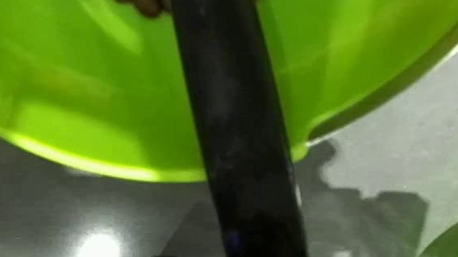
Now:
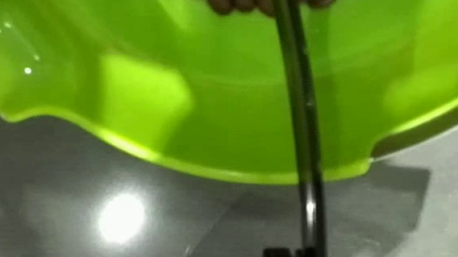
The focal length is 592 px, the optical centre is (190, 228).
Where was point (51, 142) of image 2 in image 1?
out of view
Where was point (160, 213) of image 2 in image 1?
[112, 235]
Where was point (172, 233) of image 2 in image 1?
[128, 254]
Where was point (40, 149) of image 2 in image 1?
out of view
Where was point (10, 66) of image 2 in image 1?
out of view
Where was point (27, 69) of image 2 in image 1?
out of view
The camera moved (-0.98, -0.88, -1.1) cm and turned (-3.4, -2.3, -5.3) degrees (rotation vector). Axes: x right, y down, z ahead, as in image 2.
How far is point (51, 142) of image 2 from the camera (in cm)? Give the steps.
Same point in image 1: out of view, so can't triangulate
Depth by eye ~ 28.4 cm
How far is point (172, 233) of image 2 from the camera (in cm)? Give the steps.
Same point in image 1: (128, 254)
Lens distortion: small
Without the rotation = (128, 254) rotated by (3.4, 2.3, 5.3) degrees = (151, 214)
Disparity in x = 151 - 172 = -21 px
Pixels from centre = 151 - 190 = -39 px
Depth = (focal length * move right - pixels from centre * move ahead) / disparity = (592 * (-0.98) - (-39) * (-1.1)) / (-21) = (-580.16 - 42.9) / (-21) = -623.06 / (-21) = 29.7 cm
